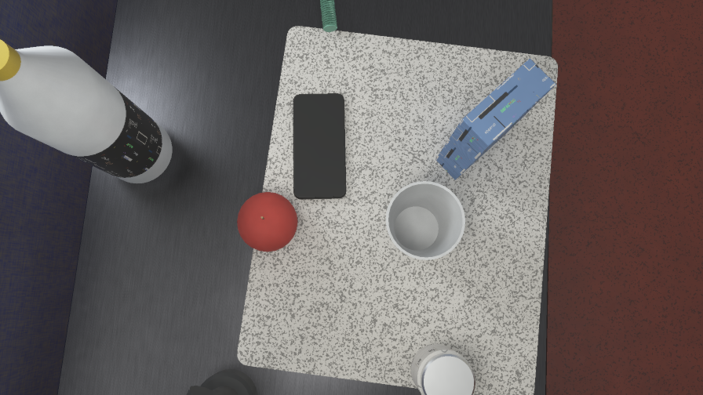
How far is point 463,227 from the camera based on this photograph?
63.1 cm

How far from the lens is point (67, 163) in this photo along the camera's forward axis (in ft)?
2.85

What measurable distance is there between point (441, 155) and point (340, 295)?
0.727 feet

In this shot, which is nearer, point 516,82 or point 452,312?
point 516,82

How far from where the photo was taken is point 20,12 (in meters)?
0.72

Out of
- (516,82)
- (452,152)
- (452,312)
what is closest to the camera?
(516,82)

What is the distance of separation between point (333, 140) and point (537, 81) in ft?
0.91

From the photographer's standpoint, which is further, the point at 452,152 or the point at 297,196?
the point at 297,196

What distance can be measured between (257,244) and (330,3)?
339mm

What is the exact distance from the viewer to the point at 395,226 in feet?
2.36

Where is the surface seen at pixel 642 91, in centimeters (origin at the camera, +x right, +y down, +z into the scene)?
(74.4, -27.2, 141.4)

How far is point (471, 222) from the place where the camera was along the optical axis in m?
0.73

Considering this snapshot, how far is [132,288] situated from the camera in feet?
2.33

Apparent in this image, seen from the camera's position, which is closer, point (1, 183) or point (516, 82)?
point (516, 82)

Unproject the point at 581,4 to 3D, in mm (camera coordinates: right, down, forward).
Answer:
(605, -508, 1452)

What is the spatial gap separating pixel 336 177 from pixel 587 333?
0.90m

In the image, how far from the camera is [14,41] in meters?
0.72

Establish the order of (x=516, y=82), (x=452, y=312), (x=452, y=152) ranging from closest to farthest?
(x=516, y=82), (x=452, y=152), (x=452, y=312)

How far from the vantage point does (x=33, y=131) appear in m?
0.50

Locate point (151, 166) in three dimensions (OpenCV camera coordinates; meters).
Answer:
(-0.252, -0.039, 0.696)

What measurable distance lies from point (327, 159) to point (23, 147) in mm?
416

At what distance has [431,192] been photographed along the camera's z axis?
2.178 feet

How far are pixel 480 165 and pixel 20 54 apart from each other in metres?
0.53
